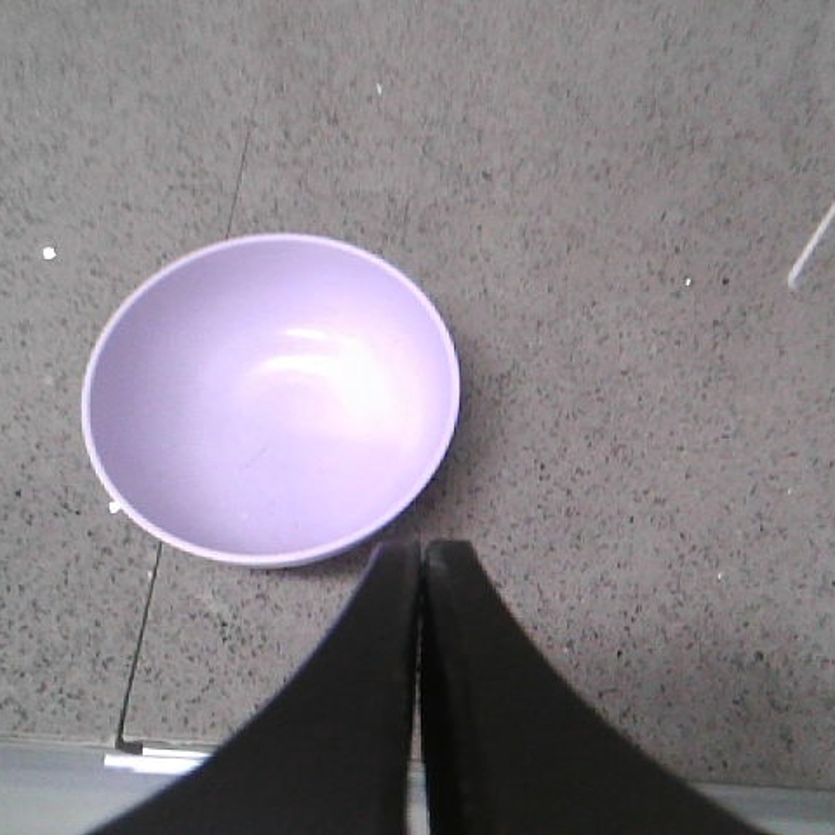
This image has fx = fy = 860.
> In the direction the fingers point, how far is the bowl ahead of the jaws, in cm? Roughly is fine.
23
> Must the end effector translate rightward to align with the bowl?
No
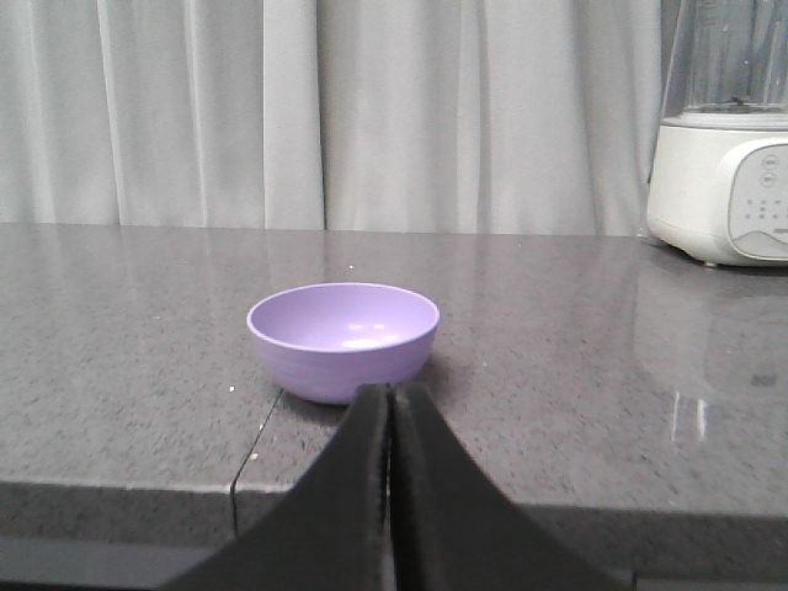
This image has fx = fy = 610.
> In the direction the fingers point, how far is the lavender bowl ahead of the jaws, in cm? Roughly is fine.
32
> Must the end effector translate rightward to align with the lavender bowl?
No
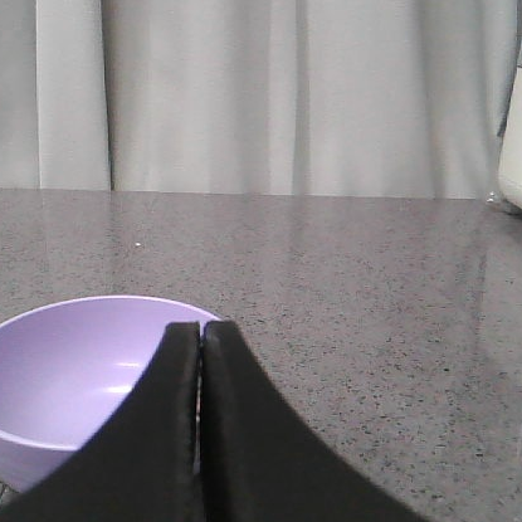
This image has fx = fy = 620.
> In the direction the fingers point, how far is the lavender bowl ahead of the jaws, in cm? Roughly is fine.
17
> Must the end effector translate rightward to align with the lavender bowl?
No
